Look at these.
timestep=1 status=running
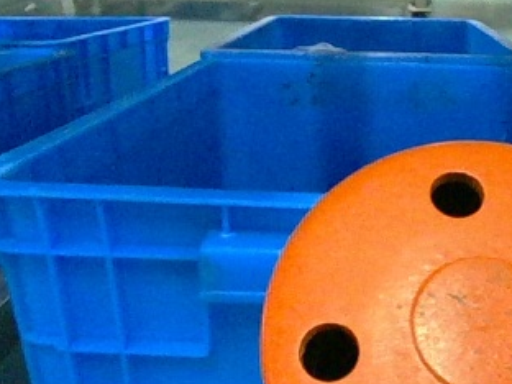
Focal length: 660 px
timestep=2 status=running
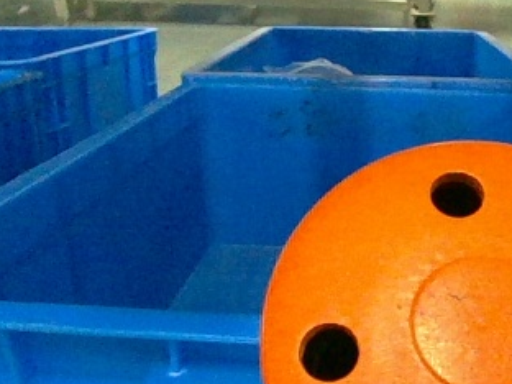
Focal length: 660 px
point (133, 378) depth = 20.7 cm.
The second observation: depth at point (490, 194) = 6.4 cm.
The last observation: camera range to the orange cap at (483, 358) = 5.8 cm.
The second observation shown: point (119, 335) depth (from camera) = 19.6 cm.
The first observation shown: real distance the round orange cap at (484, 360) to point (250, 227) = 21.3 cm.
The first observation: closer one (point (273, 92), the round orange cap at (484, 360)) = The round orange cap at (484, 360).
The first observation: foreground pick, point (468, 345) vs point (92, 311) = Point (468, 345).
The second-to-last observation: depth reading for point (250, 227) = 27.1 cm.
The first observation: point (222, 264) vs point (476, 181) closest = Point (476, 181).
